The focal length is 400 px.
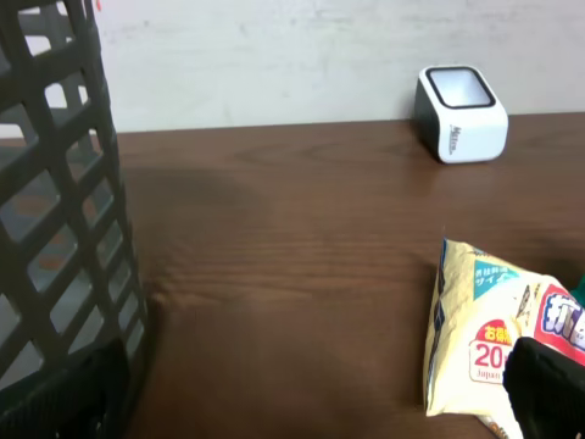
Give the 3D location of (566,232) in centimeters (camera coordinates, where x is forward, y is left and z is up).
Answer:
(36.5, -26.4, -1.2)

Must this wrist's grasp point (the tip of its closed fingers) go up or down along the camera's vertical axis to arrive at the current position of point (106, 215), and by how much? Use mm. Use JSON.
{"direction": "up", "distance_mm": 36}

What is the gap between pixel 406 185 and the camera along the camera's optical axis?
442 mm

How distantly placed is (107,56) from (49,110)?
1.499 ft

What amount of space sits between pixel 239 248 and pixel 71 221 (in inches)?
8.55

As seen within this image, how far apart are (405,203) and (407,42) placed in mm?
252

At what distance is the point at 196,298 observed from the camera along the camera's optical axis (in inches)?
12.55

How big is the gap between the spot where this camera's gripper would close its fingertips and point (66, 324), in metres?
0.116

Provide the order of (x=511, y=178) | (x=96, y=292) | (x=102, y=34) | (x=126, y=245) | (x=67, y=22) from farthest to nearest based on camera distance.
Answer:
(x=102, y=34)
(x=511, y=178)
(x=126, y=245)
(x=96, y=292)
(x=67, y=22)

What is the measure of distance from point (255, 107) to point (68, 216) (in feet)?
1.479

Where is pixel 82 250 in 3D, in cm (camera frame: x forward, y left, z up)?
(16.4, 8.5, -1.3)

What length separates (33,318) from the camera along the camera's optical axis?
13.8cm

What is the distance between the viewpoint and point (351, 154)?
19.93 inches

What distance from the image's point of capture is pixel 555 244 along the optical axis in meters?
0.351

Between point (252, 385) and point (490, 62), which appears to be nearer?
point (252, 385)

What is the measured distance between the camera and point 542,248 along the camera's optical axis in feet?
1.140

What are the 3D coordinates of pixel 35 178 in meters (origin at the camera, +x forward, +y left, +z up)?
(0.142, 0.089, 0.014)

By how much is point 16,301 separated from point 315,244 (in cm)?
26.1

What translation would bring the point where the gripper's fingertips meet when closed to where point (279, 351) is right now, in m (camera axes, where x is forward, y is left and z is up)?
(0.180, 0.013, -0.058)

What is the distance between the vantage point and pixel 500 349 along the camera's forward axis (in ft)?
0.678

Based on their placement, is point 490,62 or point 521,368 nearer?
point 521,368

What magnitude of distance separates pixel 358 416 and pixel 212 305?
0.138 meters

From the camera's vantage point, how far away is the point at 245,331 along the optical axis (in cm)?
29.1

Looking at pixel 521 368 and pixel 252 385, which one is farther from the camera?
pixel 252 385

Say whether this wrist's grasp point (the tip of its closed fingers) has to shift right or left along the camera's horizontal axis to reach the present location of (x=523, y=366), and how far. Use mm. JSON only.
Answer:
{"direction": "right", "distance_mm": 47}

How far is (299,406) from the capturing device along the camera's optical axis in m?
0.243

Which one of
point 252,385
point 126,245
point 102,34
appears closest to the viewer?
point 126,245
